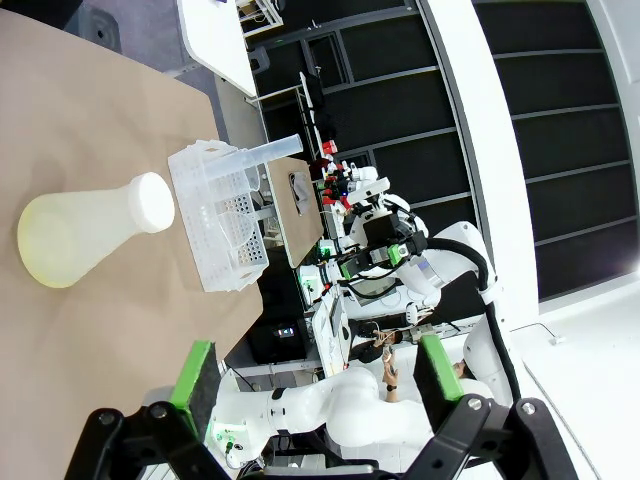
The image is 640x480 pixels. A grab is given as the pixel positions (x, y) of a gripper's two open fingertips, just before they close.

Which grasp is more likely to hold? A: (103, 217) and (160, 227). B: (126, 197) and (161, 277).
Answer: A

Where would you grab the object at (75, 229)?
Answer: [[125, 168], [140, 251]]

